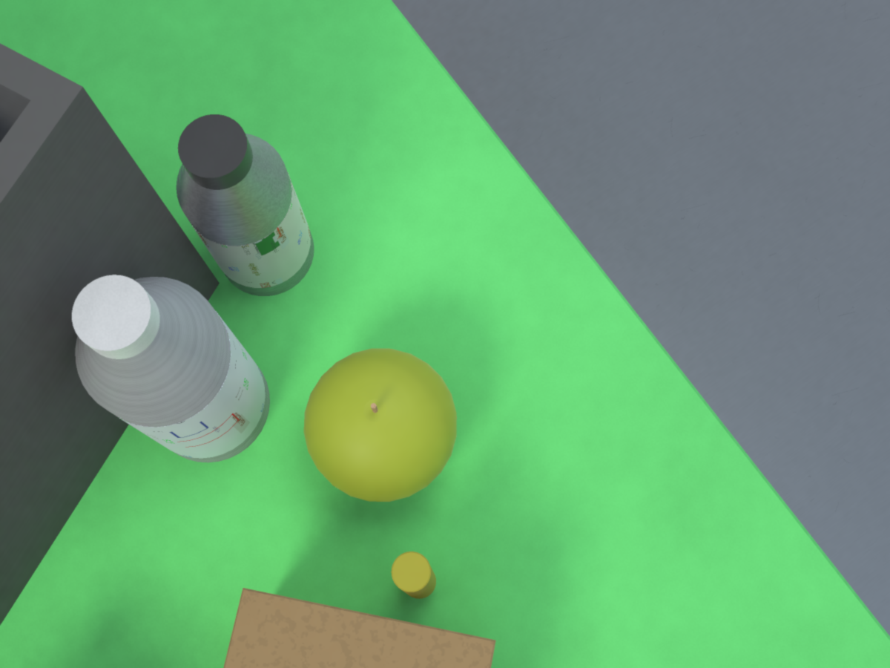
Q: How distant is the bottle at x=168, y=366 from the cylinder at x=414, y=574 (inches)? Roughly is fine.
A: 5 inches
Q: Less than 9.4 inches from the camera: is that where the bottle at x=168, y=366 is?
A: nope
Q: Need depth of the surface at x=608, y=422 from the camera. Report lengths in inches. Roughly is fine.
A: 22 inches
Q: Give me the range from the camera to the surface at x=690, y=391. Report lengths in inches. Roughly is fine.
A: 23 inches
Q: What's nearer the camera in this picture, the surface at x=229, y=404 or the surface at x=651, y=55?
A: the surface at x=229, y=404
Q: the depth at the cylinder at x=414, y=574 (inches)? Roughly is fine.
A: 18 inches
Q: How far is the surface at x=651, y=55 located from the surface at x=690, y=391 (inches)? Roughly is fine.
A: 41 inches
